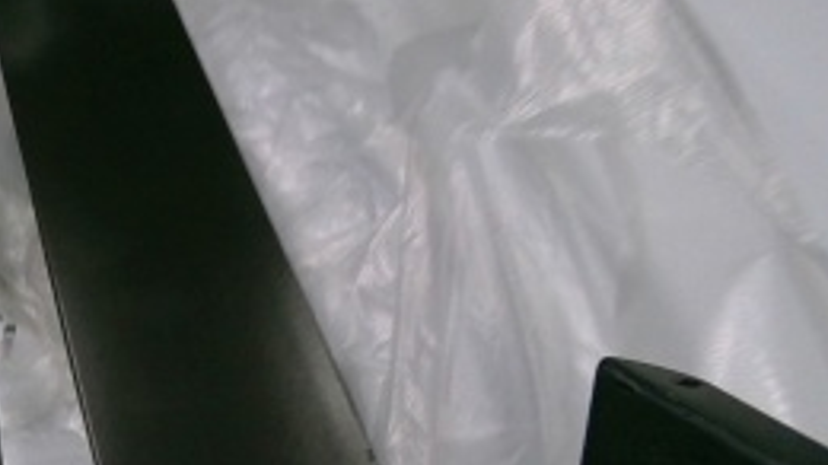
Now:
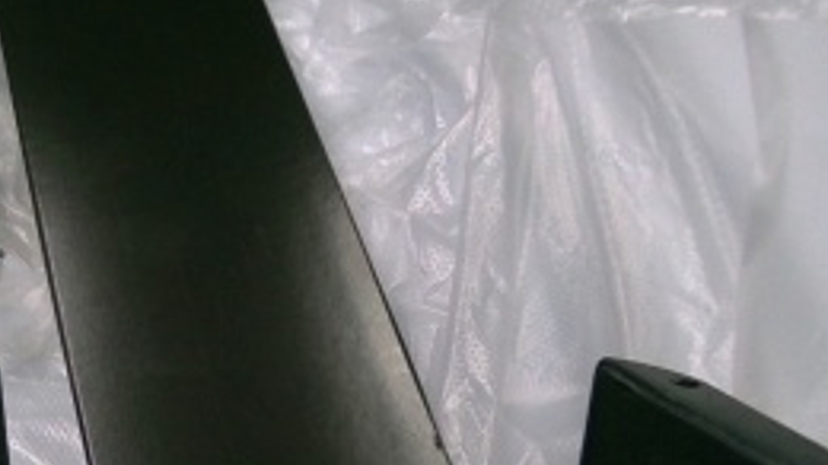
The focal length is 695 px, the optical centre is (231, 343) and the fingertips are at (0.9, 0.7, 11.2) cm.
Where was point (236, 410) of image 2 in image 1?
[214, 436]
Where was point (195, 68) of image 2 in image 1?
[177, 175]
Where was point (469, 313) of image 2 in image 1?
[406, 365]
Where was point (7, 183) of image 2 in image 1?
[19, 269]
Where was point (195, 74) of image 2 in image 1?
[177, 179]
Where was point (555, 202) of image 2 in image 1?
[475, 274]
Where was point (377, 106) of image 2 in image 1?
[327, 199]
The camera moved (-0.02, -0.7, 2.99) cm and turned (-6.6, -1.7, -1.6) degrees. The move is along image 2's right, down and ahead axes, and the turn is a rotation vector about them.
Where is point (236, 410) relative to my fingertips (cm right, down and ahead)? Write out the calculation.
Same point in image 1: (214, 436)
Lens distortion: small
Without the rotation = (214, 436) rotated by (6.6, 1.7, 1.6) degrees = (233, 355)
Shift in y = 355 - 410 = -55 px
Pixels from centre = 355 - 343 = 12 px
Depth = (focal length * move down - pixels from centre * move ahead) / shift = (695 * (-0.7) - 12 * 2.99) / (-55) = (-486.5 - 35.88) / (-55) = -522.38 / (-55) = 9.5 cm
Right of the camera = (x - centre x) * depth / focal length = (236 - 231) * 9.5 / 695 = 0.1 cm
Down from the camera = (y - centre y) * depth / focal length = (410 - 343) * 9.5 / 695 = 0.9 cm
Offset = (right, down, depth) - fingertips = (0.1, 0.9, 9.5) - (0.9, 0.7, 11.2) = (-0.8, 0.2, -1.7) cm
Would the fingertips close on that exact spot? yes
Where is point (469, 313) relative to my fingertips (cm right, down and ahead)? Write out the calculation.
Same point in image 1: (406, 365)
Lens distortion: small
Without the rotation = (406, 365) rotated by (6.6, 1.7, 1.6) degrees = (429, 290)
Shift in x = 429 - 469 = -40 px
Pixels from centre = 429 - 231 = 198 px
Depth = (focal length * move right - pixels from centre * move ahead) / shift = (695 * (-0.02) - 198 * 2.99) / (-40) = (-13.9 - 592.02) / (-40) = -605.92 / (-40) = 15.1 cm
Right of the camera = (x - centre x) * depth / focal length = (469 - 231) * 15.1 / 695 = 5.2 cm
Down from the camera = (y - centre y) * depth / focal length = (313 - 343) * 15.1 / 695 = -0.7 cm
Offset = (right, down, depth) - fingertips = (5.2, -0.7, 15.1) - (0.9, 0.7, 11.2) = (4.3, -1.4, 3.9) cm
Would the fingertips close on that exact spot? no
